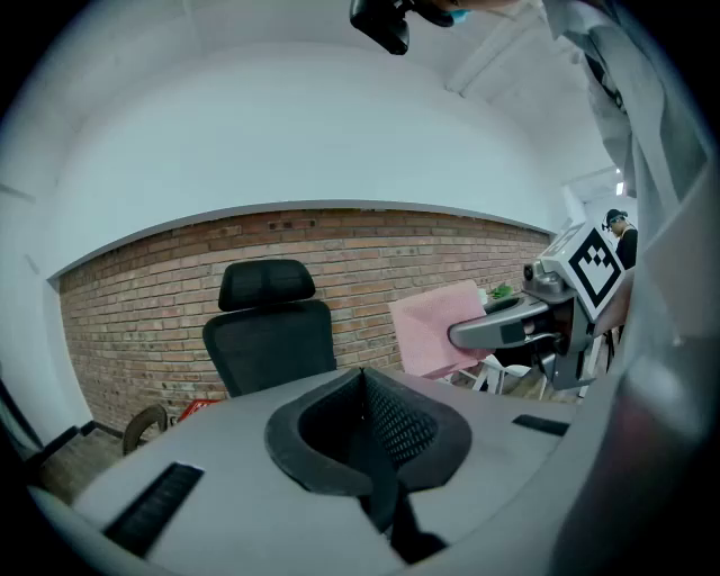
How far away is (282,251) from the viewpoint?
779mm

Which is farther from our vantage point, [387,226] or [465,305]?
[387,226]

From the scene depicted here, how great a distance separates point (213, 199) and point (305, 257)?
1.651ft

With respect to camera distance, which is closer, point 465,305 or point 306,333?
point 465,305

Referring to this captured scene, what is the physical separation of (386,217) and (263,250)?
68.3 cm

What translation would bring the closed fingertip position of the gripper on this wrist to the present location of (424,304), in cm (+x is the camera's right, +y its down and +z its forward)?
(6.8, -3.1, 7.9)

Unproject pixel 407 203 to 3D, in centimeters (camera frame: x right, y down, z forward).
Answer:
(24.8, -42.5, 80.8)

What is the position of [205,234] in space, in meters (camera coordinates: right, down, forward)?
(-0.775, -0.255, 0.660)

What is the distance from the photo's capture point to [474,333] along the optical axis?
156mm

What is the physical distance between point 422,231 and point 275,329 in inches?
38.59

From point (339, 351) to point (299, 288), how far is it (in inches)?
15.90

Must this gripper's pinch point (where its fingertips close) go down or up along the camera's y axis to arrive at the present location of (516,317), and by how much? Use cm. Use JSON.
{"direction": "up", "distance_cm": 2.3}

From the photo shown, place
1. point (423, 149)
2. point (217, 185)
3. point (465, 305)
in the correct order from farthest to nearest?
point (423, 149)
point (217, 185)
point (465, 305)

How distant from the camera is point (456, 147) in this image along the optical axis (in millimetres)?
896

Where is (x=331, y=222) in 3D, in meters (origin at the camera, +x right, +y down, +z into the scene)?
(-0.147, -0.329, 0.847)

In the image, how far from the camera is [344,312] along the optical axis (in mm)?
864

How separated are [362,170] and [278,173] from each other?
0.393 m

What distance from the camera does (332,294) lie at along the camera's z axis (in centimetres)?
84.7

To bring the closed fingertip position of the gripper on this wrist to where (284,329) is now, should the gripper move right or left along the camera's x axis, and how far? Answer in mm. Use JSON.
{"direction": "left", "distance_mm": 329}

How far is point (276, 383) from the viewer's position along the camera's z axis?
1.904ft

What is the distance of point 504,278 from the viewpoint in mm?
1282

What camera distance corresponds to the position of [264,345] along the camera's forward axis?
1.996 feet

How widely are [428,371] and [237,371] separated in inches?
26.57

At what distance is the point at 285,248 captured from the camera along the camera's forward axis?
0.782m

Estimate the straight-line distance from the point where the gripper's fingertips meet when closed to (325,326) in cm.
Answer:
70.4

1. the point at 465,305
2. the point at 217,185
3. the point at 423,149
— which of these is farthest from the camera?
the point at 423,149

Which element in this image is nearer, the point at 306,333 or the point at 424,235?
the point at 306,333
